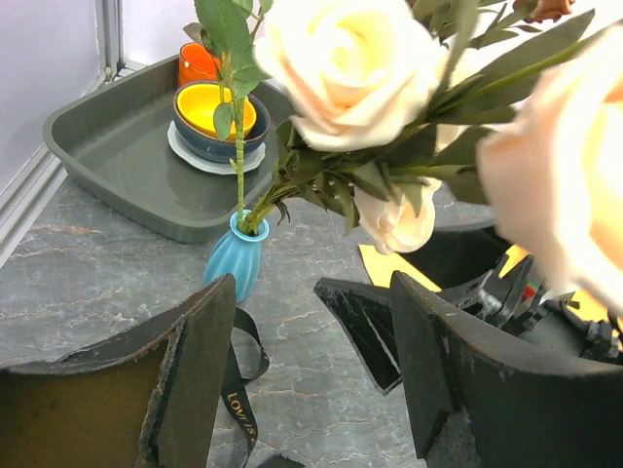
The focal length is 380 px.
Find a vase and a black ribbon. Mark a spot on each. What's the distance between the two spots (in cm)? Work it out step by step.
Vase: pixel (237, 253), depth ≈ 38.0 cm
Black ribbon: pixel (235, 395), depth ≈ 39.1 cm
Difference across the image ≈ 14.7 cm
Depth difference = 39.1 - 38.0 = 1.1 cm
Total distance = sqrt(difference across the image^2 + depth difference^2) = sqrt(14.7^2 + 1.1^2) = 14.7 cm
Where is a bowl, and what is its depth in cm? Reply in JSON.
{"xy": [198, 99], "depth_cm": 56.4}
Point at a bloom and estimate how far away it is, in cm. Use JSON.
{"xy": [353, 60], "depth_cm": 14.8}
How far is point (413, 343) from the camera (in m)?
0.117
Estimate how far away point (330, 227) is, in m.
0.591
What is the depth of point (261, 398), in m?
0.400
